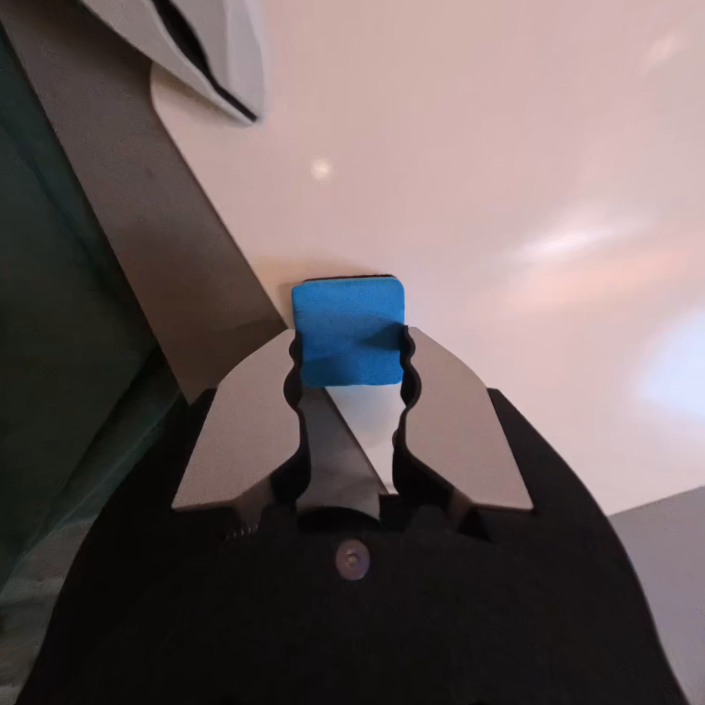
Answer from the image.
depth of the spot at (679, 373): 15.3 cm
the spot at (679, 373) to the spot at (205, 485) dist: 22.0 cm
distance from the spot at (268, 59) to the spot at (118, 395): 19.3 cm
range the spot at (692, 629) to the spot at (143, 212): 43.5 cm
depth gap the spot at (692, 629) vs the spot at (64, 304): 5.8 cm
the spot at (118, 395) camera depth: 18.0 cm
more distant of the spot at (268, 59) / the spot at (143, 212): the spot at (143, 212)
